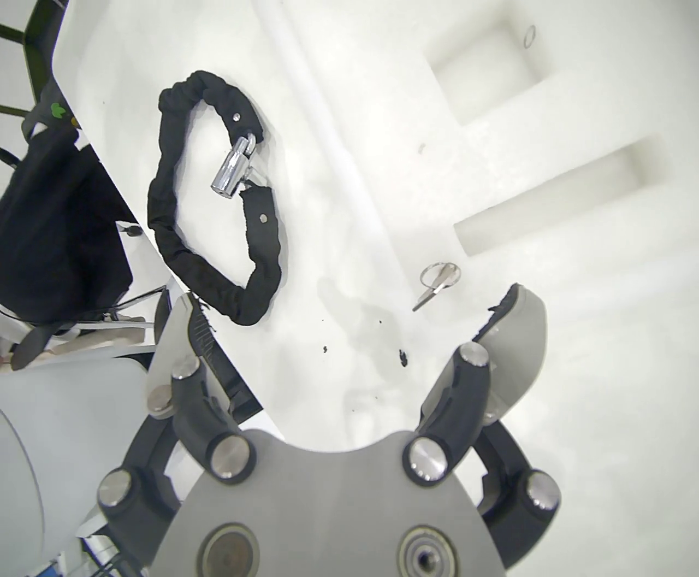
Less than 8.9cm from the camera: is that where the foam tray @ (382, 108) is? no
Less than 14cm from the camera: is that where the spot at (531, 352) is? yes
Less than 50cm from the camera: is that where the spot at (369, 341) is? yes
Less than 11cm from the camera: is that where the spot at (188, 23) is? no
Less than 10cm from the camera: is that where the spot at (402, 259) is? no
